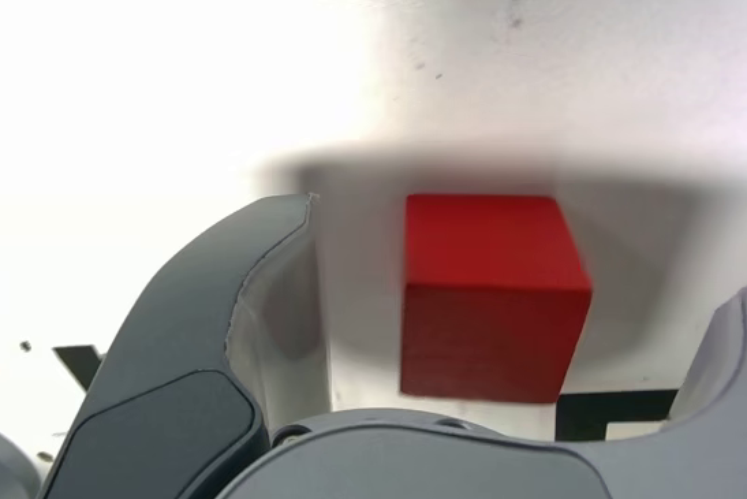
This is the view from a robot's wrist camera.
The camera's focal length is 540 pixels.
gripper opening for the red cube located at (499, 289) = 0.038 m.
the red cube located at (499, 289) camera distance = 0.113 m.
